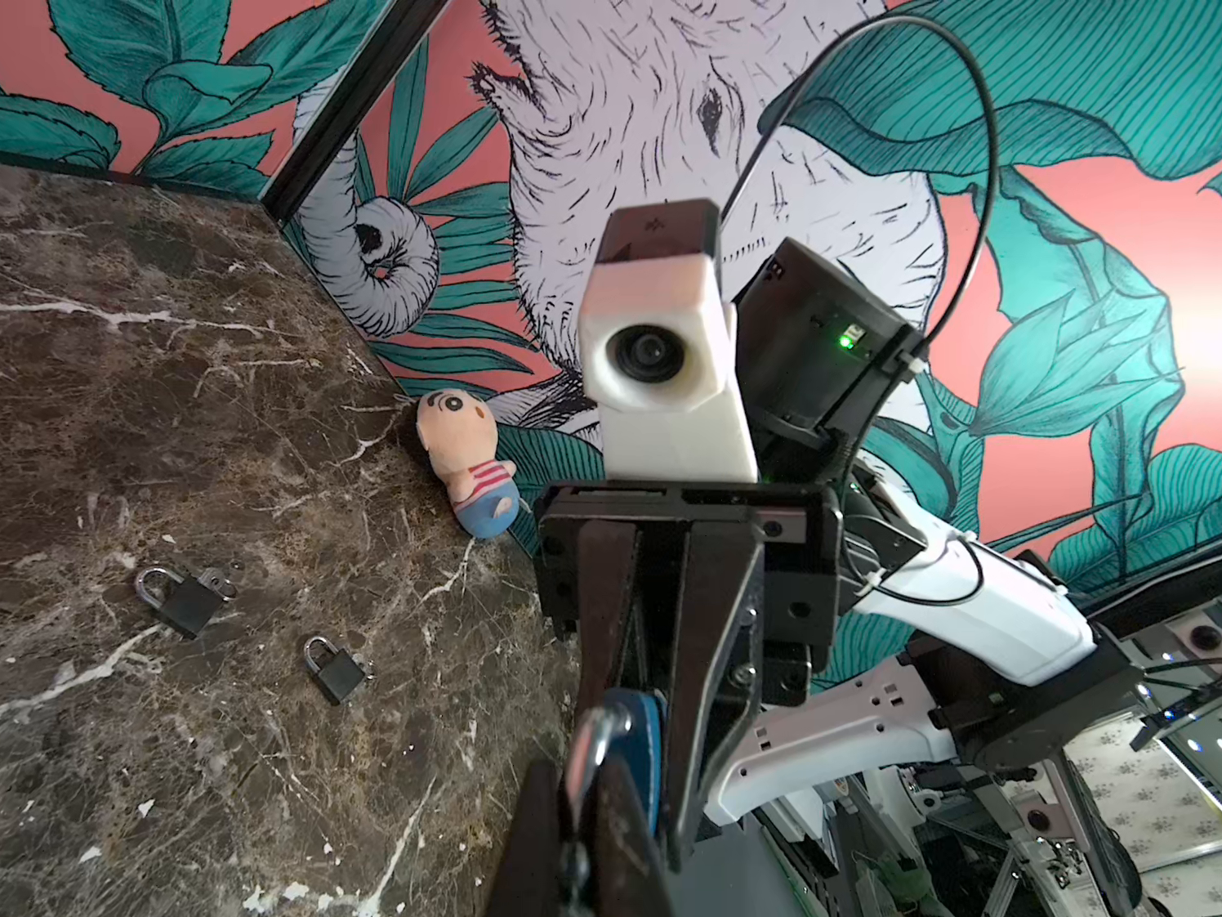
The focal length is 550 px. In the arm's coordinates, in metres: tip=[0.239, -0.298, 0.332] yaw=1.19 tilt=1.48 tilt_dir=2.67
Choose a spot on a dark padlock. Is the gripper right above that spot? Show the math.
Dark padlock: at (190, 601)
Going straight down, the gripper lands: below the picture
Offset right in the picture ≈ -0.045 m
Offset up in the picture ≈ 0.217 m
Picture right, in the arm's axes = (cos(yaw), sin(yaw)) = (cos(1.19), sin(1.19)) = (0.372, 0.928)
Picture up, in the arm's axes = (-sin(yaw), cos(yaw)) = (-0.928, 0.372)
Move = offset right * picture right + offset up * picture up = -0.045 * (0.372, 0.928) + 0.217 * (-0.928, 0.372) = (-0.218, 0.039) m
Target = tip + move = (0.239, -0.298) + (-0.218, 0.039) = (0.021, -0.259) m
Distance to move = sqrt((-0.218)^2 + 0.039^2) = 0.221 m
Lined up (within 0.02 m)? 0.221 >= 0.02, so no
